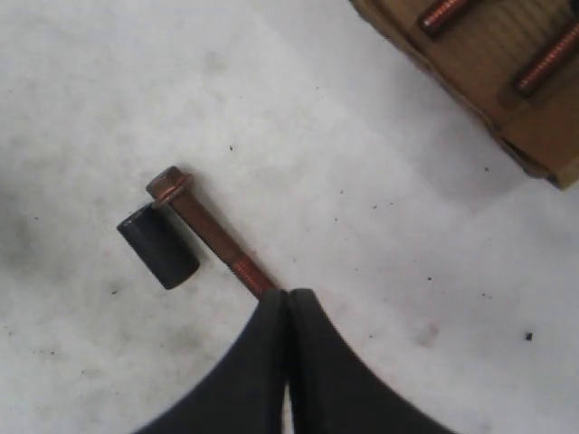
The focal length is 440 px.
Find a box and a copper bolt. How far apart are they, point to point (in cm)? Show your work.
Box: at (477, 59), depth ≈ 16.3 cm
Copper bolt: at (169, 189), depth ≈ 17.8 cm
Difference in the image plane ≈ 12.5 cm
Depth difference = 17.8 - 16.3 = 1.5 cm
Straight-line distance = √(difference in the image plane² + depth difference²) = √(12.5² + 1.5²) = 12.6 cm
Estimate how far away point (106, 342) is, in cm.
22.1
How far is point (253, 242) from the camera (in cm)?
19.7
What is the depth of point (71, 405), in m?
0.24
